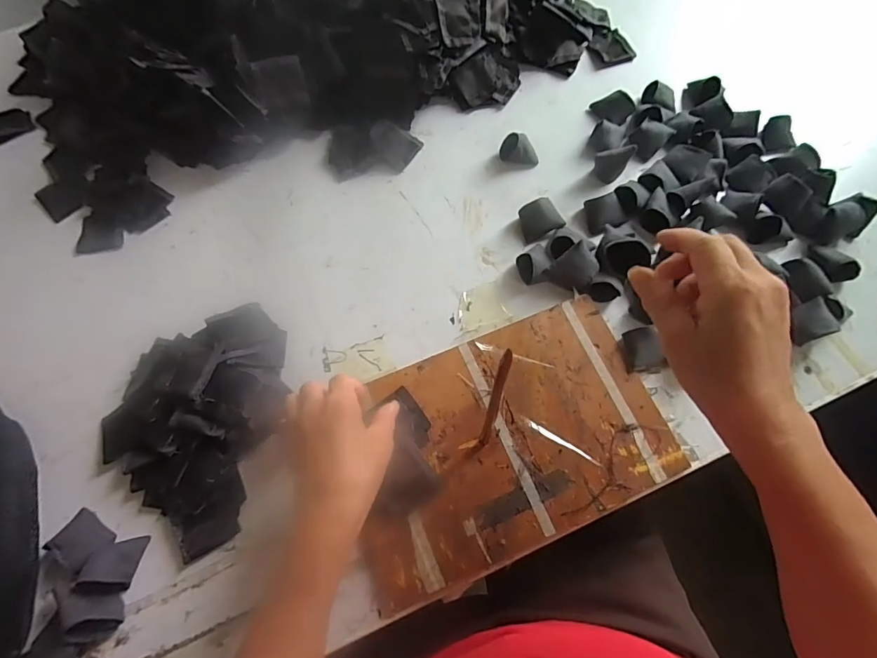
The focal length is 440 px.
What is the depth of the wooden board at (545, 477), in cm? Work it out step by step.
Endpoints: (364, 555), (654, 401)
Real size: about 28.6 cm
Apparent size = sqrt((654 - 364)^2 + (555 - 401)^2) = 328 px
Depth = focal length * real size / apparent size = 440 * 28.6 / 328 = 38.4 cm
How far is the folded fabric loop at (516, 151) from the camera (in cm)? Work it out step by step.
Endpoints: (498, 156), (537, 156)
Real size: about 4.4 cm
Apparent size = 537 - 498 = 39 px
Depth = focal length * real size / apparent size = 440 * 4.4 / 39 = 49.6 cm
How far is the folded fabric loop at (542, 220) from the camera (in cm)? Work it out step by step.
Endpoints: (520, 230), (557, 209)
Real size: about 4.4 cm
Apparent size = sqrt((557 - 520)^2 + (230 - 209)^2) = 43 px
Depth = focal length * real size / apparent size = 440 * 4.4 / 43 = 45.0 cm
